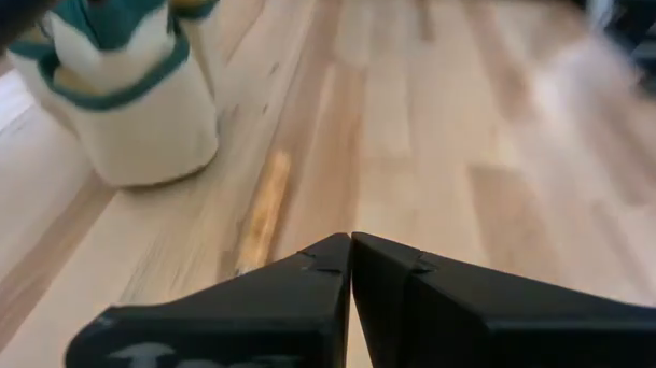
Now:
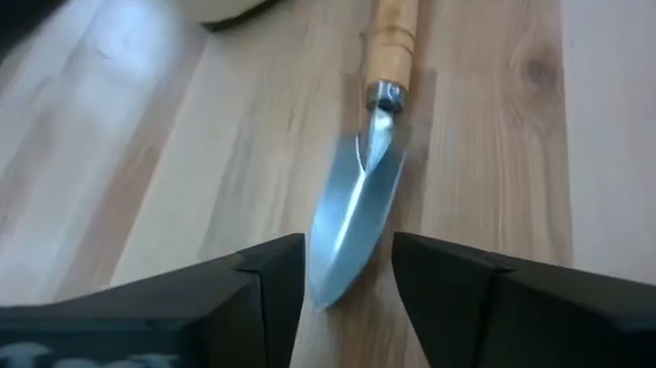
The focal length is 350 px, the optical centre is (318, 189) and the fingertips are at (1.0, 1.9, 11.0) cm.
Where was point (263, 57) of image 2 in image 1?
[162, 221]
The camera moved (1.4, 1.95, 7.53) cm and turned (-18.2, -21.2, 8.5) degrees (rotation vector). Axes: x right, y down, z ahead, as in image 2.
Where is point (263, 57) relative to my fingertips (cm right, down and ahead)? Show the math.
Match in image 1: (162, 221)
Lens distortion: small
With the camera's turn undone = (162, 221) rotated by (18.2, 21.2, -8.5) degrees = (298, 122)
Shift in y = 122 - 57 = 65 px
Pixels from centre = 122 - 189 = -67 px
Depth = (focal length · move down - pixels from centre · move ahead) / shift = (350 · 1.95 - (-67) · 7.53) / 65 = (682.5 - (-504.51)) / 65 = 1187.01 / 65 = 18.3 cm
Right of the camera = (x - centre x) · depth / focal length = (263 - 318) · 18.3 / 350 = -2.9 cm
Down from the camera = (y - centre y) · depth / focal length = (57 - 189) · 18.3 / 350 = -6.9 cm
From the fingertips = (right, down, depth) - fingertips = (-2.9, -6.9, 18.3) - (1.0, 1.9, 11.0) = (-3.9, -8.8, 7.3) cm
Between the fingers? no
